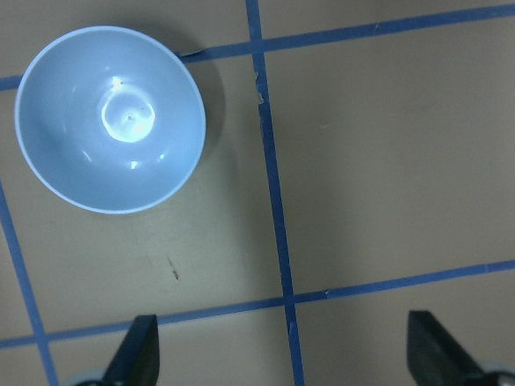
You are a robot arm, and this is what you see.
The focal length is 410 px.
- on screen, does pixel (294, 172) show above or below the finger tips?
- Above
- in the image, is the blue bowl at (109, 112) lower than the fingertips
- No
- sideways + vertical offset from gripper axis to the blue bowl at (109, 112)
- Left 131 millimeters, up 90 millimeters
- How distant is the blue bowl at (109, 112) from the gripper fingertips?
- Roughly 252 millimeters
